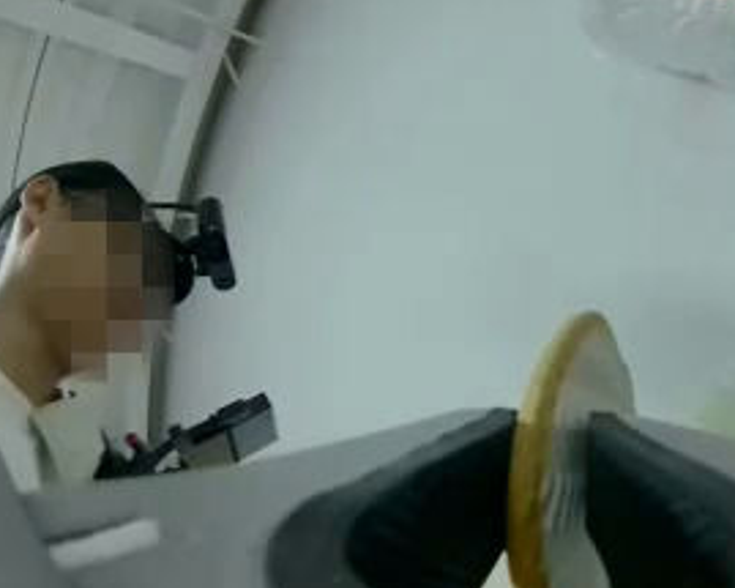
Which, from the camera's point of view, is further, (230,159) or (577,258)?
(230,159)

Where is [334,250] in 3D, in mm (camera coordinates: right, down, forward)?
(-92, -119, 1207)

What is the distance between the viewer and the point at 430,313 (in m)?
0.993

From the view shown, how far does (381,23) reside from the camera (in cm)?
104.8

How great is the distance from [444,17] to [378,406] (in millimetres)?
1017

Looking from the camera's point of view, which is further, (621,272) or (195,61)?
(195,61)

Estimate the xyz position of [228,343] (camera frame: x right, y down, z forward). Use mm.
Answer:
(-519, 186, 1672)

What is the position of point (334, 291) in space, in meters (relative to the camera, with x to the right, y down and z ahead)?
(-0.090, -0.007, 1.219)

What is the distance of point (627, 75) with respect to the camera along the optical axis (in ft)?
1.991

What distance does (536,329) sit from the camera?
80.7 cm

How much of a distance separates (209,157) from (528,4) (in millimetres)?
1403

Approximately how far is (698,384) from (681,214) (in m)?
0.324

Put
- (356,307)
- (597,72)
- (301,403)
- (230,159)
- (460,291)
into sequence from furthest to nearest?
1. (230,159)
2. (301,403)
3. (356,307)
4. (460,291)
5. (597,72)

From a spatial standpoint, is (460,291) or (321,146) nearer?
(460,291)

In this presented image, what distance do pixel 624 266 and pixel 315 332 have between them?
2.927 feet

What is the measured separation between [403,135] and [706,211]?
2.417ft

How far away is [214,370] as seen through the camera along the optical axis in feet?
5.816

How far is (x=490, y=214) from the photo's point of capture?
854 mm

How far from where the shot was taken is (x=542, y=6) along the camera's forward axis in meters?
0.714

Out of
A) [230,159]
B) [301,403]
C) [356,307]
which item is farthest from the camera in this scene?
[230,159]

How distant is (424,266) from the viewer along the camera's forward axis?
0.992 metres

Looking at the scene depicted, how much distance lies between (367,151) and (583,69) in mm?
605

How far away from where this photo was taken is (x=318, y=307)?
127.6cm
